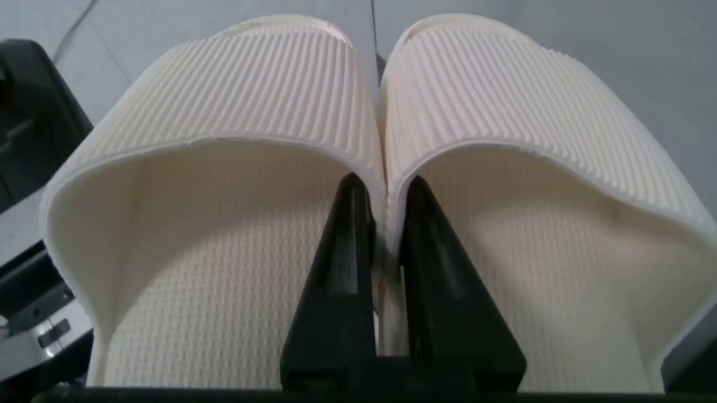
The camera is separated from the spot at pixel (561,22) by 0.355 m.
